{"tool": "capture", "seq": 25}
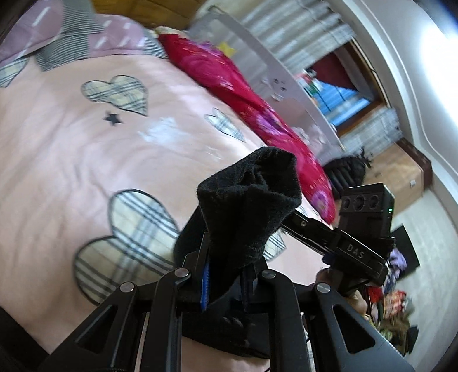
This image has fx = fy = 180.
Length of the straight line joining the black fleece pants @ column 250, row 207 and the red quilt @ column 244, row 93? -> 1001 mm
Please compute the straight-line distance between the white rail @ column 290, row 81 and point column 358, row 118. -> 1764 mm
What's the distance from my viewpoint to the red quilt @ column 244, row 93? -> 918 mm
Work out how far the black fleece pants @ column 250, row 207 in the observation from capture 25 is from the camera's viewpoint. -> 74 mm
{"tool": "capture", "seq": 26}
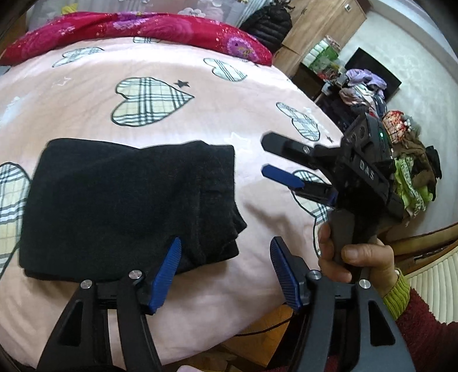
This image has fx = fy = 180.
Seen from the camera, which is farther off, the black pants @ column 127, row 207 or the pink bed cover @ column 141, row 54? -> The pink bed cover
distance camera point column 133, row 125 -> 277 mm
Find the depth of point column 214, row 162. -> 168 mm
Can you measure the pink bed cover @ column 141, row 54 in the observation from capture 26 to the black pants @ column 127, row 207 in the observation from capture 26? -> 610 mm
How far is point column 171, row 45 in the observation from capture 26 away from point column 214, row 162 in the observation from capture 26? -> 776 mm
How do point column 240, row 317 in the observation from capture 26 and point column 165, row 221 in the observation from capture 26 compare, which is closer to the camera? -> Point column 165, row 221 in the observation from capture 26
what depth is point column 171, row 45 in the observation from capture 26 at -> 590 mm
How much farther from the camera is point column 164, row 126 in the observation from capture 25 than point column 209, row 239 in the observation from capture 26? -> 285 mm
